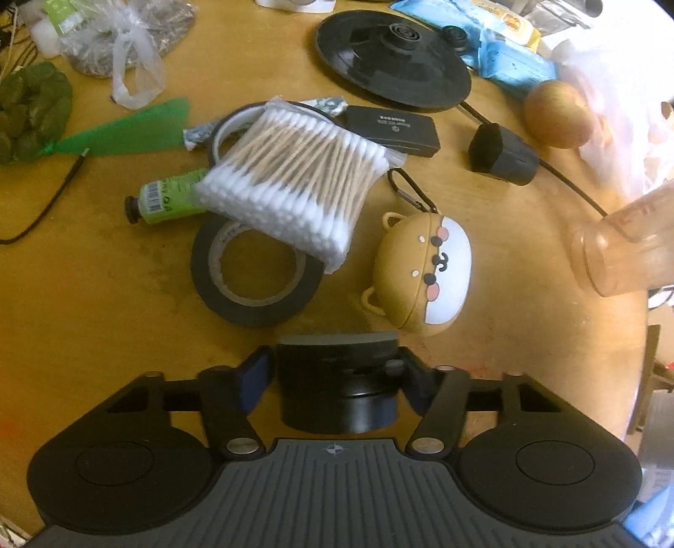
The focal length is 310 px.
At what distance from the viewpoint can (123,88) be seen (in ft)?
0.482

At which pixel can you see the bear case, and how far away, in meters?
(421, 274), 0.142 meters

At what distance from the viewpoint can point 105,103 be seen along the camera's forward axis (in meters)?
0.160

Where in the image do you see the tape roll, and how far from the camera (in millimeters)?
[257,278], 163 millimeters

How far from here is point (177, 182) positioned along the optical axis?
5.65 inches

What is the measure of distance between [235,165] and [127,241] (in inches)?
3.44

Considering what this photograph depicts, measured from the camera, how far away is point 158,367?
144 millimetres

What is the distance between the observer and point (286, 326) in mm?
162

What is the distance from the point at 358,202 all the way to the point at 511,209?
0.473 feet

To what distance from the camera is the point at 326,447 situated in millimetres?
61

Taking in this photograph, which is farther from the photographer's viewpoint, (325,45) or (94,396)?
(325,45)

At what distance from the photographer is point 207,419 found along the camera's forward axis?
0.069 m

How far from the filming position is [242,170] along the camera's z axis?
12.4cm

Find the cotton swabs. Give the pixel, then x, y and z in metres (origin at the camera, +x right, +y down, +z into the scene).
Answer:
(295, 186), at (-0.019, -0.041, 0.126)

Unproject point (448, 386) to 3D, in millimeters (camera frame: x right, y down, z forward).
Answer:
(33, 31, 87)

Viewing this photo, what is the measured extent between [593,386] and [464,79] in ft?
0.960

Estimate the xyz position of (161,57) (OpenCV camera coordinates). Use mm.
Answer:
(-150, -189, 177)

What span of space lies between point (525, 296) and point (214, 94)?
0.863 feet

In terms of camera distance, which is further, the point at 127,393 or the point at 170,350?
the point at 170,350
